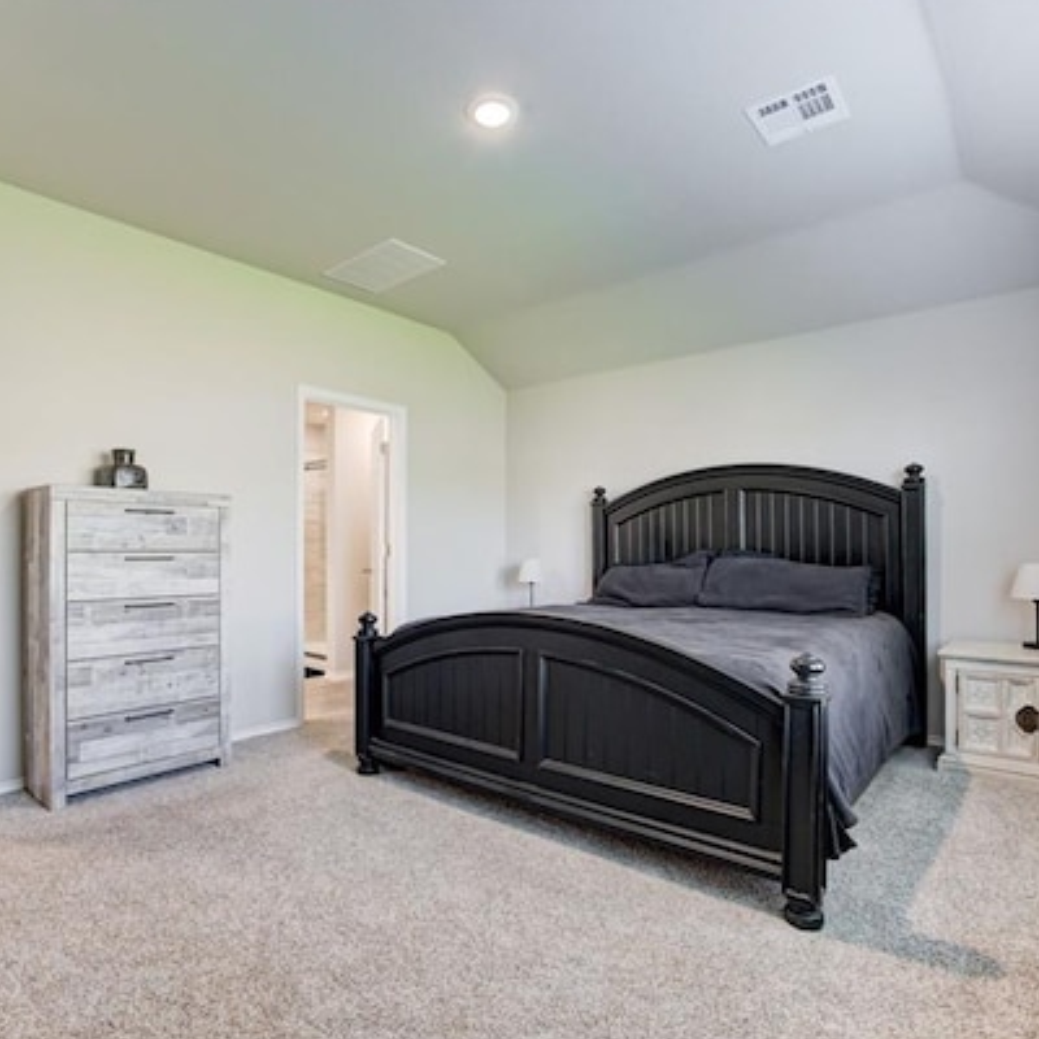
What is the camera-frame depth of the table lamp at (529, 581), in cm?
546.9
